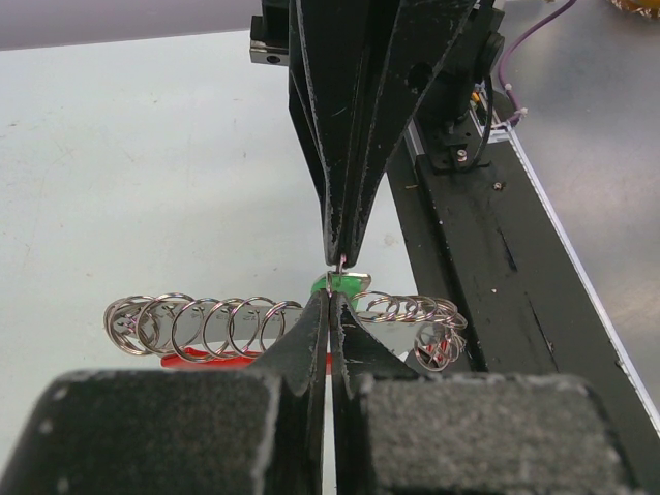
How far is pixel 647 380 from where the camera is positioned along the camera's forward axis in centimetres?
34.0

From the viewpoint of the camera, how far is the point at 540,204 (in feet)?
1.427

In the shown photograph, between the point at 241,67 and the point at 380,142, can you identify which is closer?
the point at 380,142

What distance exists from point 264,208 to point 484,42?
0.279 m

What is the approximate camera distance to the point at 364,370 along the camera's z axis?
0.252ft

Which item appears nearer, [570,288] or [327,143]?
[327,143]

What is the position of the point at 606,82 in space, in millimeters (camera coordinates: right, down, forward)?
(375, -224, 541)

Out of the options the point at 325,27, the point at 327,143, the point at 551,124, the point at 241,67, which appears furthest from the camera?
the point at 241,67

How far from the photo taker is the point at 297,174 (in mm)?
472

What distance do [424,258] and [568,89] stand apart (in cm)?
33.7

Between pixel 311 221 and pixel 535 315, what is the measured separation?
0.238 m

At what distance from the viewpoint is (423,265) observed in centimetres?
41.2

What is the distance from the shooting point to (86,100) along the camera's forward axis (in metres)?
0.545

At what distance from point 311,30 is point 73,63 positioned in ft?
2.086

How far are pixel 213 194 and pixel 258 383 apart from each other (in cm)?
44.8

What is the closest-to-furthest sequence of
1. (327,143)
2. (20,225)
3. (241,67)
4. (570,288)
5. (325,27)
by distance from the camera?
(325,27) < (327,143) < (570,288) < (20,225) < (241,67)

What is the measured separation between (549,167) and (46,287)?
0.560 m

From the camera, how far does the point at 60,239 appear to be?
43.2 centimetres

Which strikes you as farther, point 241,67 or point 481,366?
point 241,67

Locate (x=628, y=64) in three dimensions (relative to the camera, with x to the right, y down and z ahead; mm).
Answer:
(418, -257, 559)

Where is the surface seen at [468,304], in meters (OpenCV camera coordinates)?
(0.130, 0.054, 0.380)

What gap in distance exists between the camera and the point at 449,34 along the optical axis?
0.369 feet

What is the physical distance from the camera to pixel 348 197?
0.146 m
